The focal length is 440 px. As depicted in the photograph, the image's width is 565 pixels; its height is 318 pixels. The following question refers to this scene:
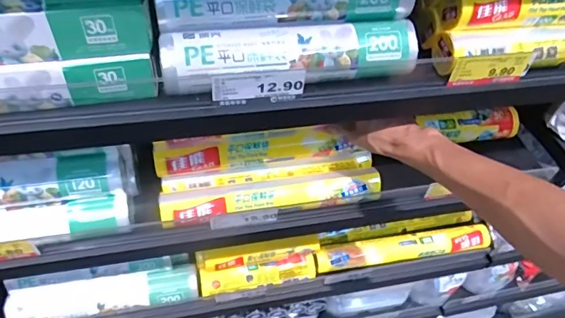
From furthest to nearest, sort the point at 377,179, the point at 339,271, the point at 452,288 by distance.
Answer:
the point at 452,288, the point at 339,271, the point at 377,179

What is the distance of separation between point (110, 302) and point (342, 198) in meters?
0.428

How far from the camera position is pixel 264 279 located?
0.776 meters

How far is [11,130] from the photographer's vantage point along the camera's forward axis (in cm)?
41.5

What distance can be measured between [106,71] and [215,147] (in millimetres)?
199

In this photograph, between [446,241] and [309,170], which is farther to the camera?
[446,241]

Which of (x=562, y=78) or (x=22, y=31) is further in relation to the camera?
(x=562, y=78)

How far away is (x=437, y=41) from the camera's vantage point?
481 millimetres

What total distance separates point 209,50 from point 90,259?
0.373 m

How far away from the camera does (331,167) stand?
0.641 metres

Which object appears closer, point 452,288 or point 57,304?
point 57,304

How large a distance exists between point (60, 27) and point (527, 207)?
0.429 meters

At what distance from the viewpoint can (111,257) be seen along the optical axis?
617 millimetres

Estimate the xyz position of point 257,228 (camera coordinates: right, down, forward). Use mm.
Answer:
(-35, 99, 622)

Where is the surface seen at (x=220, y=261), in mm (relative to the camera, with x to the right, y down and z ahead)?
(-105, 175, 746)

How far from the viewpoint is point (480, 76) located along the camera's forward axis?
0.474 metres

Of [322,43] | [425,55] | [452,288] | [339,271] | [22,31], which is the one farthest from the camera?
[452,288]

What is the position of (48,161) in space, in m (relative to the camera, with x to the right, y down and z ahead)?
(-0.280, 0.003, 0.523)

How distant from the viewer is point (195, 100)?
0.432m

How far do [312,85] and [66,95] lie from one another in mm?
234

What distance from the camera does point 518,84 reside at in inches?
19.55

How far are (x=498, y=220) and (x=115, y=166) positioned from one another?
428 mm

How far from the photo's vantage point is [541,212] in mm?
376
